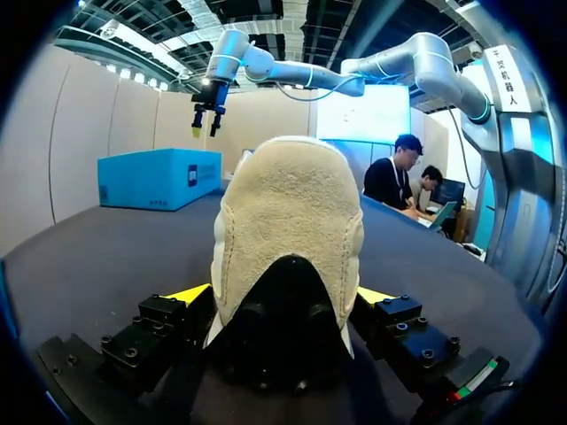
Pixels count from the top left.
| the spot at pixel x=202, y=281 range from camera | 16.2 cm |
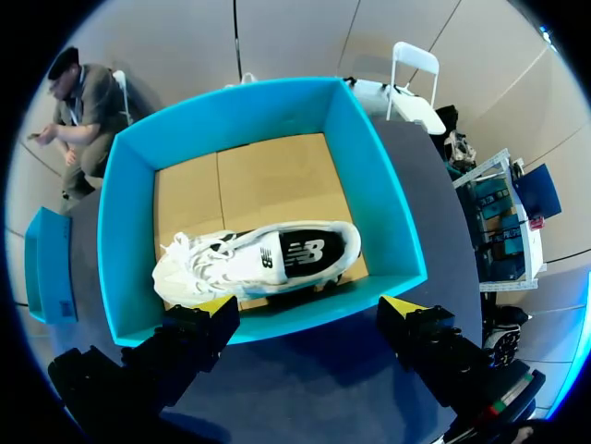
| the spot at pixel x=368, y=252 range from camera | 29.2 cm |
